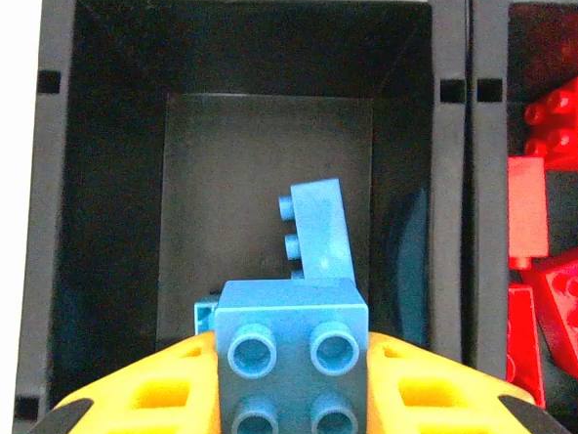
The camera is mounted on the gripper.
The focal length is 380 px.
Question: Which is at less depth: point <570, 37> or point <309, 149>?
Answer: Point <570, 37> is closest.

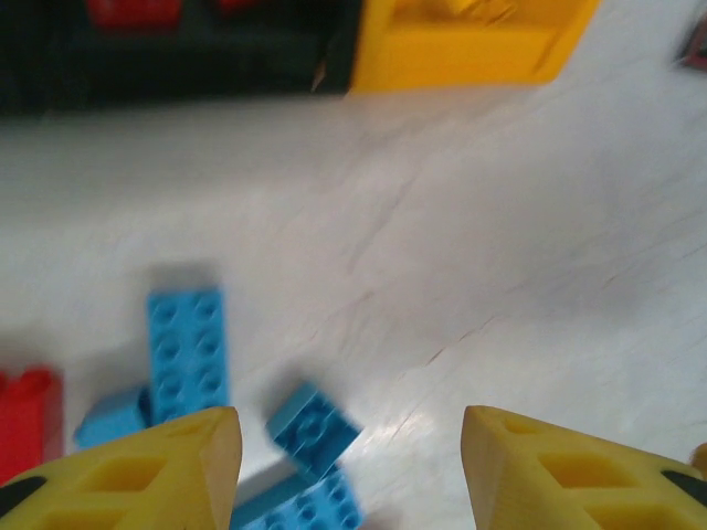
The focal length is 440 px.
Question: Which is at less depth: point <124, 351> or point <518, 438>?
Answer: Point <518, 438> is closest.

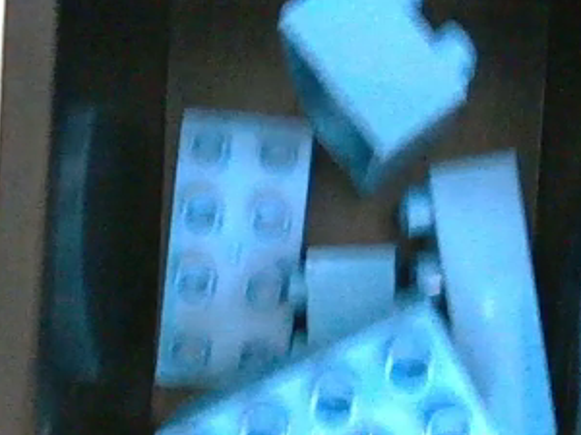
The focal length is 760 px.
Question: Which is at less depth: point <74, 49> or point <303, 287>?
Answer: Point <74, 49> is closest.

